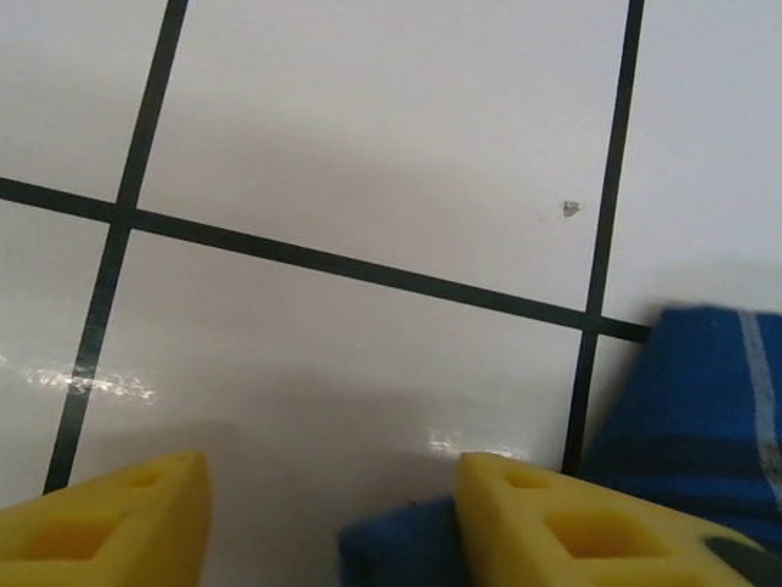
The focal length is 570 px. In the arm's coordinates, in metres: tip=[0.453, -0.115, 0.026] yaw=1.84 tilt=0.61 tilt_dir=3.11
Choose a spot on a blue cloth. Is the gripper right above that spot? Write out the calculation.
Blue cloth: pixel (715, 369)
Spot straight below the gripper: (312, 459)
Offset right in the picture ~ 0.080 m
Offset up in the picture ~ 0.017 m
Picture right, in the arm's axes = (cos(yaw), sin(yaw)) = (cos(1.84), sin(1.84)) = (-0.266, 0.964)
Picture up, in the arm's axes = (-sin(yaw), cos(yaw)) = (-0.964, -0.266)
Move = offset right * picture right + offset up * picture up = 0.080 * (-0.266, 0.964) + 0.017 * (-0.964, -0.266) = (-0.038, 0.073) m
Goal = tip + move = (0.453, -0.115) + (-0.038, 0.073) = (0.415, -0.042) m
Distance to move = sqrt((-0.038)**2 + 0.073**2) = 0.082 m
Lined up (within 0.02 m)? 0.082 >= 0.02, so no
